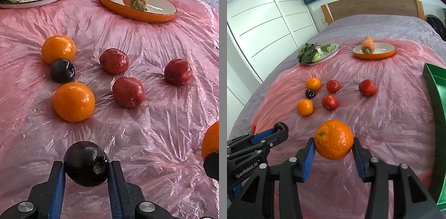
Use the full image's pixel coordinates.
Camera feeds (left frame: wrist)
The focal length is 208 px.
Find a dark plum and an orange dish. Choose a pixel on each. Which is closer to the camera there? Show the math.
Dark plum: at (87, 163), depth ≈ 11.1 cm
Orange dish: at (137, 13), depth ≈ 33.5 cm
Compare the depths: 11.1 < 33.5
Closer to the camera: dark plum
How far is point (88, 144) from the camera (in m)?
0.12
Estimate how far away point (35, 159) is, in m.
0.16
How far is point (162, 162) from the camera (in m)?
0.17
